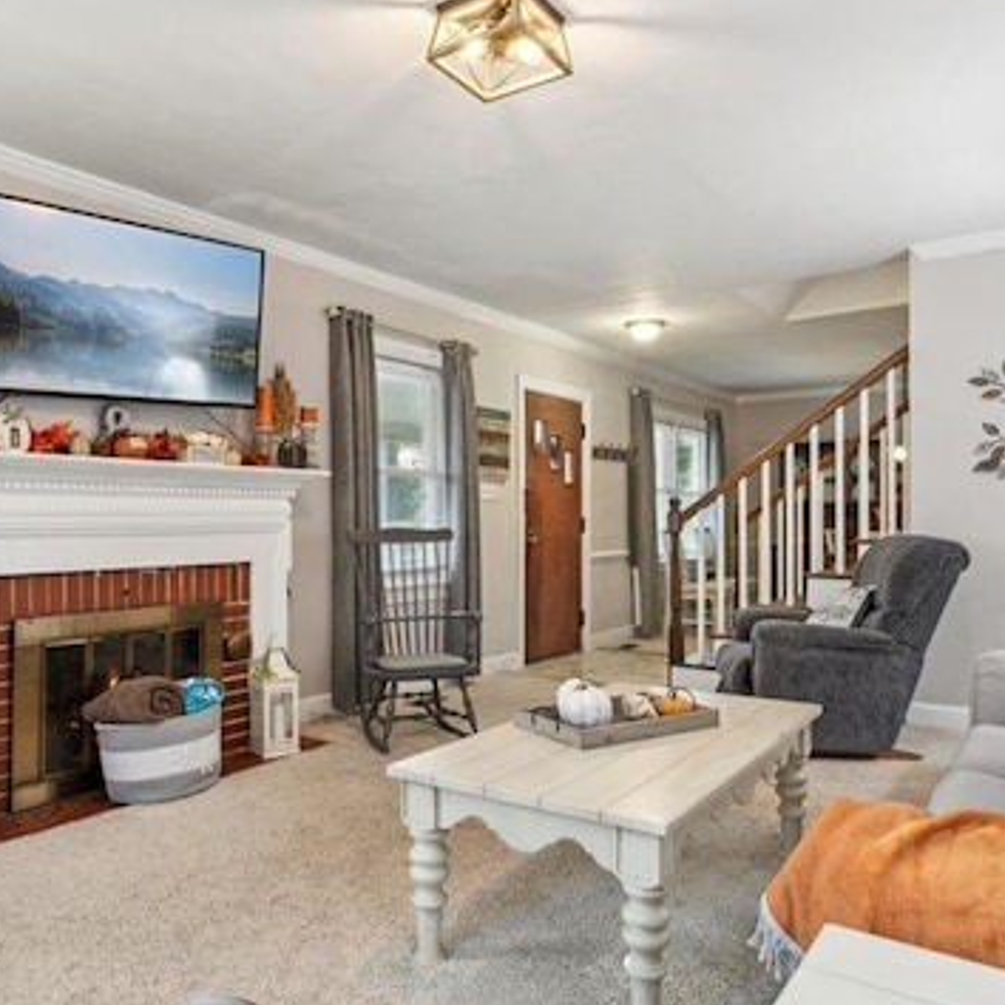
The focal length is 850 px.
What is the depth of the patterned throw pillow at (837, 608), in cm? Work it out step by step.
Opposite edges: (810, 606), (872, 606)
True size ≈ 28.3 cm
Size in pixels = 872 − 810 = 62 px
Distance = focal length × true size ÷ size in pixels = 850 × 28.3 ÷ 62 = 388.0 cm
